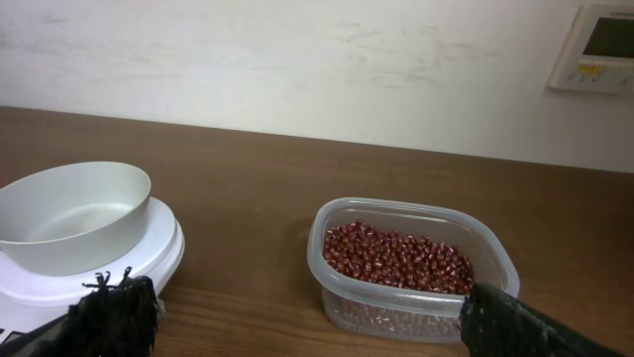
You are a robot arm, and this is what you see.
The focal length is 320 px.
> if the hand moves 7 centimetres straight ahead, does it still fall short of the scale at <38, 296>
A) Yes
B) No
A
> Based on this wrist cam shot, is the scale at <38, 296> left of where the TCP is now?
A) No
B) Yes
B
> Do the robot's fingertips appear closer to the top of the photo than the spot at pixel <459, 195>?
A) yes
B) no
B
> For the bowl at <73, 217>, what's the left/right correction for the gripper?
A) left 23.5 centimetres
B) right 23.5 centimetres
A
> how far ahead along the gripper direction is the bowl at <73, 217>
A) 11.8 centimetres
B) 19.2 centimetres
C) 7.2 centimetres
B
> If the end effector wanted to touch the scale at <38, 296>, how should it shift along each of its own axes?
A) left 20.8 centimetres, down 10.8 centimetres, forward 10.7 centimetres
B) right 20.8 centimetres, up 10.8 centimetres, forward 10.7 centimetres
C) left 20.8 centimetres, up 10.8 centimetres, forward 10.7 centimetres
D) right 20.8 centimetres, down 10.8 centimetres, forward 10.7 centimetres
A
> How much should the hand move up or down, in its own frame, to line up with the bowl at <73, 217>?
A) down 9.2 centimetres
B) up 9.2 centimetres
A
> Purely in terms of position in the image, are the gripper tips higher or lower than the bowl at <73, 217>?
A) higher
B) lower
B
